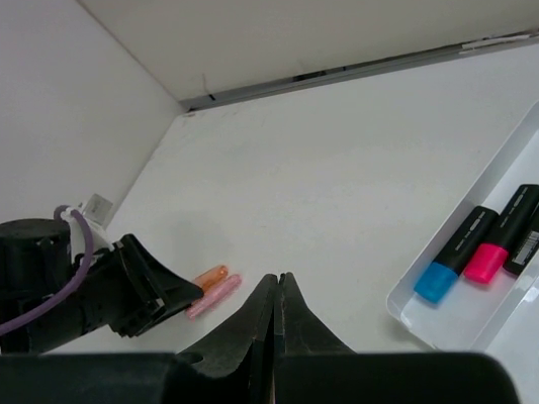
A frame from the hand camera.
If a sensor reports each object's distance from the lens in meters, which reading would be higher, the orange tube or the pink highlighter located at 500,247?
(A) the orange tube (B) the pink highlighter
(A)
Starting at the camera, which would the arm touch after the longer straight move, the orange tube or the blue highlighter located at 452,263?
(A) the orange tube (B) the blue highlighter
(A)
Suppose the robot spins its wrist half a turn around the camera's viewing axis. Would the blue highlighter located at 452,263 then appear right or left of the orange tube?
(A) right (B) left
(B)
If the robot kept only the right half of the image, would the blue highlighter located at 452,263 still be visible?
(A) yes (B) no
(A)
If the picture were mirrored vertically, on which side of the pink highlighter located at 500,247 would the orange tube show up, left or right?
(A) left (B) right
(A)
